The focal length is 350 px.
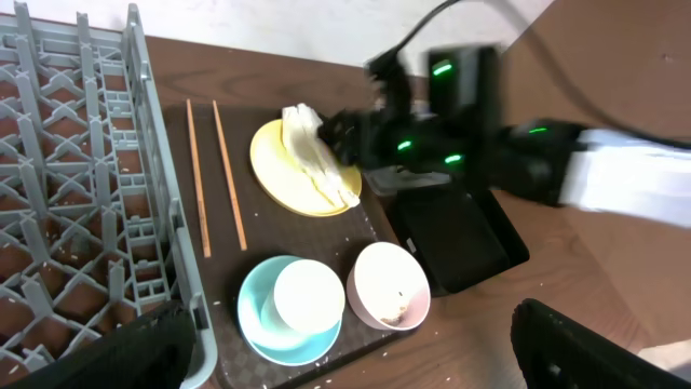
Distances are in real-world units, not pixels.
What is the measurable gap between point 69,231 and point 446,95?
0.384 metres

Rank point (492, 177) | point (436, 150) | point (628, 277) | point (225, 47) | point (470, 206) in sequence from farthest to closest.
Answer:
1. point (628, 277)
2. point (470, 206)
3. point (225, 47)
4. point (436, 150)
5. point (492, 177)

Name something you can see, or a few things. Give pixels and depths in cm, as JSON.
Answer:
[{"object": "white cup", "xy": [306, 297], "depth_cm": 35.3}]

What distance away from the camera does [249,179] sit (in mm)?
498

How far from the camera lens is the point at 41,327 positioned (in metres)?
0.302

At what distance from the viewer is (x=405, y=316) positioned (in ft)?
1.585

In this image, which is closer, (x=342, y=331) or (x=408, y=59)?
(x=342, y=331)

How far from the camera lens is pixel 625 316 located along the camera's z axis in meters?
0.794

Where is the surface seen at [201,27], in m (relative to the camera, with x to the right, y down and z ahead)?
(-0.246, -0.280, 0.583)

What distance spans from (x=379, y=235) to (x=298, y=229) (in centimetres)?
13.8

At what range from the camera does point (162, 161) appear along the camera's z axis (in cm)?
34.8

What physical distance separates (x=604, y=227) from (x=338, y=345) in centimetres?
76.5

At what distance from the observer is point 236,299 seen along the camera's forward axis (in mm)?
402

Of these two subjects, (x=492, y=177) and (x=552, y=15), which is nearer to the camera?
(x=492, y=177)

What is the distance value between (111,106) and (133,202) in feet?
0.470

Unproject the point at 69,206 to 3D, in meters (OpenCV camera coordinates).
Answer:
(-0.287, 0.012, 0.358)

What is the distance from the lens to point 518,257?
0.676 meters

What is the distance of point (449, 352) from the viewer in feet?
1.663
